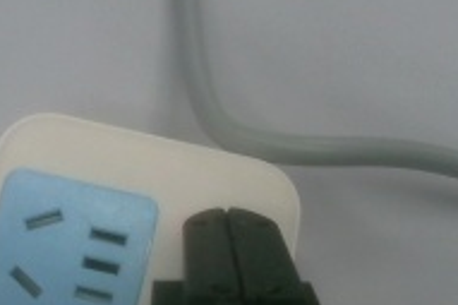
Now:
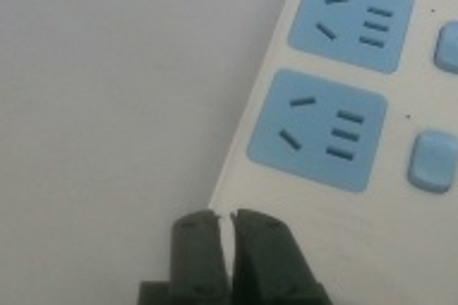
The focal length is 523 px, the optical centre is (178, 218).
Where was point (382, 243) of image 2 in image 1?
out of view
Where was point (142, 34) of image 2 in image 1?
out of view
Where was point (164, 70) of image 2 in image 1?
out of view
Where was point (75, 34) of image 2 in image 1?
out of view
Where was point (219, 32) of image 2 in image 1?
out of view
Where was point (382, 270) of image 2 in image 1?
out of view
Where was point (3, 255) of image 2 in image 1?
out of view
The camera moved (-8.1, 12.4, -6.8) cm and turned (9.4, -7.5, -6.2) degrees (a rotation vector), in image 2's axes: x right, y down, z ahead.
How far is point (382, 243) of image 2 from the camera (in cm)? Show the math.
In image 1: out of view, so can't triangulate
Depth by eye ≈ 13.6 cm
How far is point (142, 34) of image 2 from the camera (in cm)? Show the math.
In image 1: out of view, so can't triangulate
Depth by eye ≈ 20.3 cm
